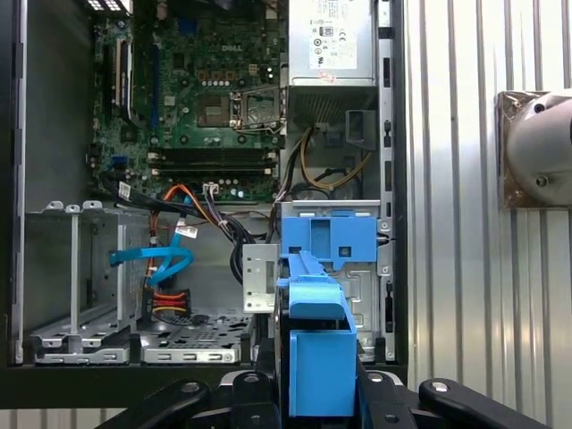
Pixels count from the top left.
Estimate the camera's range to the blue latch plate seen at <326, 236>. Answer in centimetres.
Approximately 30.7 cm

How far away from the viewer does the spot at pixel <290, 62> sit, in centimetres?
Approximately 32.0 cm

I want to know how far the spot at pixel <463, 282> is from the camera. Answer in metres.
Approximately 0.477 m

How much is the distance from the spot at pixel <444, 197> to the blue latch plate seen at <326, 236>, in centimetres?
Approximately 25.6 cm

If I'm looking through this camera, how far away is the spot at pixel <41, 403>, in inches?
Approximately 11.6 in

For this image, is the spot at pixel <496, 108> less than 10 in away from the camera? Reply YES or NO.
NO

